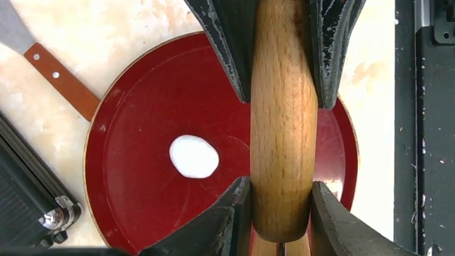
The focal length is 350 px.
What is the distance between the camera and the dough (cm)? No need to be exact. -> 38 cm
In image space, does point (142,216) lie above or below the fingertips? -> Below
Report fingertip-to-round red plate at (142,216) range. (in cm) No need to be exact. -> 30 cm
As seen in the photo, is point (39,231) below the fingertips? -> Yes
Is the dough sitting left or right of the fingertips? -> Left
